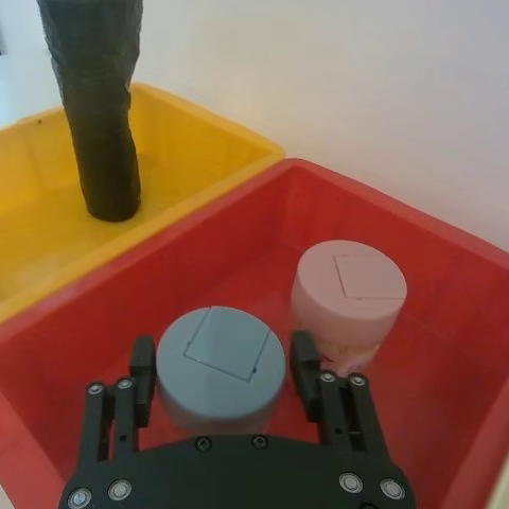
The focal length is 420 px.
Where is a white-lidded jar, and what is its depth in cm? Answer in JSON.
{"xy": [347, 298], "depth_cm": 18.3}
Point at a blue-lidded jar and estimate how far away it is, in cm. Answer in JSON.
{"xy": [221, 366], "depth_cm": 15.7}
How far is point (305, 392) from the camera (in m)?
0.150
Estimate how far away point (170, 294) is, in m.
0.266
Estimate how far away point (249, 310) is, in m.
0.286
